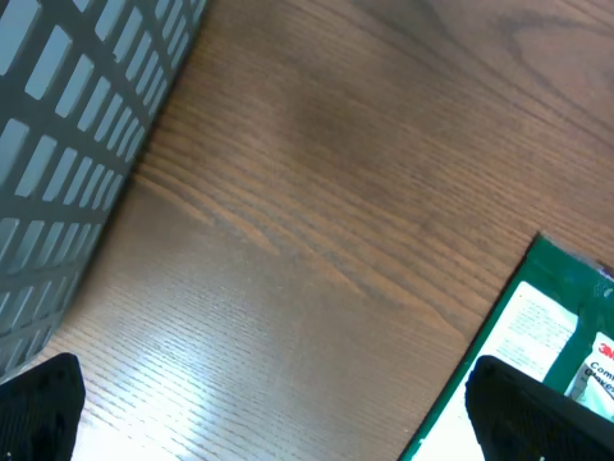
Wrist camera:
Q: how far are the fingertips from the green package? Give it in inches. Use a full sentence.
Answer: The gap from the gripper tips to the green package is around 12.9 in.
